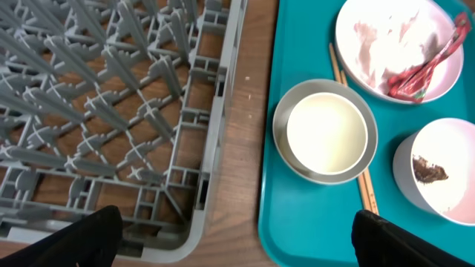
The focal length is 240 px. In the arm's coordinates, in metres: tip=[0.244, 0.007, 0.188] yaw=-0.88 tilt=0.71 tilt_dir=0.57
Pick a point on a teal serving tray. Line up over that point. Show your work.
Teal serving tray: at (309, 210)
Going straight down, the gripper lands at: (220, 203)
Gap right in the picture ≈ 0.107 m
Gap up in the picture ≈ -0.007 m
Picture right, in the arm's axes = (cos(yaw), sin(yaw)) = (cos(-0.88), sin(-0.88)) = (0.637, -0.771)
Picture up, in the arm's axes = (-sin(yaw), cos(yaw)) = (0.771, 0.637)
Move = gap right × picture right + gap up × picture up = 0.107 × (0.637, -0.771) + (-0.007) × (0.771, 0.637) = (0.063, -0.087) m
Target = tip + move = (0.244, 0.007) + (0.063, -0.087) = (0.307, -0.080) m
Length of the move = √(0.063² + (-0.087)²) = 0.107 m
Lined up already (within 0.02 m)? 0.107 ≥ 0.02, so no
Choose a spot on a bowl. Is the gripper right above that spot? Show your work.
Bowl: at (442, 143)
Going straight down, the gripper lands at: (220, 203)
Gap right in the picture ≈ 0.283 m
Gap up in the picture ≈ 0.076 m
Picture right, in the arm's axes = (cos(yaw), sin(yaw)) = (cos(-0.88), sin(-0.88)) = (0.637, -0.771)
Picture up, in the arm's axes = (-sin(yaw), cos(yaw)) = (0.771, 0.637)
Move = gap right × picture right + gap up × picture up = 0.283 × (0.637, -0.771) + 0.076 × (0.771, 0.637) = (0.239, -0.170) m
Target = tip + move = (0.244, 0.007) + (0.239, -0.170) = (0.483, -0.163) m
Length of the move = √(0.239² + (-0.170)²) = 0.293 m
Lined up (within 0.02 m)? 0.293 ≥ 0.02, so no
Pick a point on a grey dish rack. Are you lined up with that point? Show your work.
Grey dish rack: at (76, 30)
Going straight down, the gripper lands at: (220, 203)
Gap right in the picture ≈ -0.186 m
Gap up in the picture ≈ 0.210 m
Picture right, in the arm's axes = (cos(yaw), sin(yaw)) = (cos(-0.88), sin(-0.88)) = (0.637, -0.771)
Picture up, in the arm's axes = (-sin(yaw), cos(yaw)) = (0.771, 0.637)
Move = gap right × picture right + gap up × picture up = -0.186 × (0.637, -0.771) + 0.210 × (0.771, 0.637) = (0.043, 0.277) m
Target = tip + move = (0.244, 0.007) + (0.043, 0.277) = (0.287, 0.284) m
Length of the move = √(0.043² + 0.277²) = 0.280 m
Lined up (within 0.02 m)? 0.280 ≥ 0.02, so no
